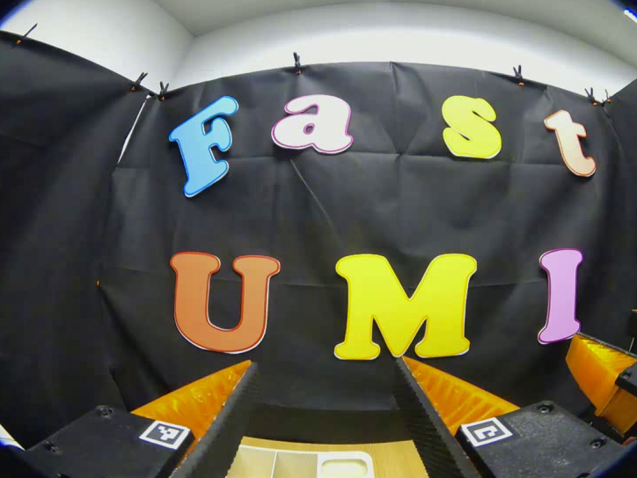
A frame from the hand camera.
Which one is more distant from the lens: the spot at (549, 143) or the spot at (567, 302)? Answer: the spot at (549, 143)
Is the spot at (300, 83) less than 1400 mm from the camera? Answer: yes
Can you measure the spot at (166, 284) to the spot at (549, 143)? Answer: 1316 mm
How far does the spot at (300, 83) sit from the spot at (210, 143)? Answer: 357 mm
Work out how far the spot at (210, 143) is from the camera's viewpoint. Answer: 784 mm
